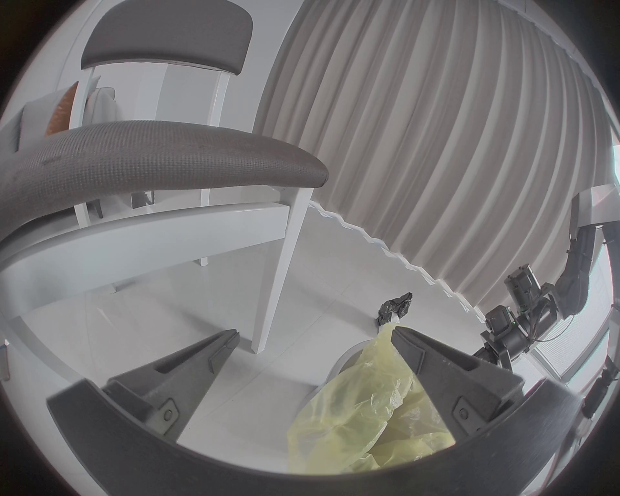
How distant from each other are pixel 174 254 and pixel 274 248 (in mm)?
127

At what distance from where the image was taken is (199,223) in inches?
4.39

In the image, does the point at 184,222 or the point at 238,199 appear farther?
the point at 238,199

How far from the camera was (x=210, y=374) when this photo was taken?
6.3 cm

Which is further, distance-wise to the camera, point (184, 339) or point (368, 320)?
point (368, 320)

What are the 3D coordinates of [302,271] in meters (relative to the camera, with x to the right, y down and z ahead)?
(-0.033, 0.097, 0.723)

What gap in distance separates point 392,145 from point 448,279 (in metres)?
1.061

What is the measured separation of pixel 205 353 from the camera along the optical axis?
6.1cm

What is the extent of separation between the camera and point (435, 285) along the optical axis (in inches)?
40.36

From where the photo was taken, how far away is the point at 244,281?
1.874 ft

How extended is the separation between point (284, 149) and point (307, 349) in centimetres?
49.0

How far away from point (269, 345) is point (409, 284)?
0.890 metres

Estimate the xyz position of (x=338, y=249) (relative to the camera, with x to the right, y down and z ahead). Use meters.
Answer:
(0.174, 0.002, 0.992)

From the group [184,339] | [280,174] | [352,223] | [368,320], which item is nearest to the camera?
[280,174]

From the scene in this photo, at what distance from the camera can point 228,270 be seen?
1.920 ft

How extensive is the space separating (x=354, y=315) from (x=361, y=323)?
0.044 meters

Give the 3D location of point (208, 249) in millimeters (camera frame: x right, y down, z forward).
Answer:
(-88, 0, 131)

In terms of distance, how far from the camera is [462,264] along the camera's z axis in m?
0.911

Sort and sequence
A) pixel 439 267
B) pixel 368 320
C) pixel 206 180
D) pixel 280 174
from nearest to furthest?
pixel 206 180 → pixel 280 174 → pixel 368 320 → pixel 439 267

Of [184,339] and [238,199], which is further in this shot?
[238,199]

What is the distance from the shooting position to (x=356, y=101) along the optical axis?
3.410 feet

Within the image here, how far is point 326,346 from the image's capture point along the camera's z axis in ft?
1.531

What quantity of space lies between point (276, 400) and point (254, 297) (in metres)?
0.321
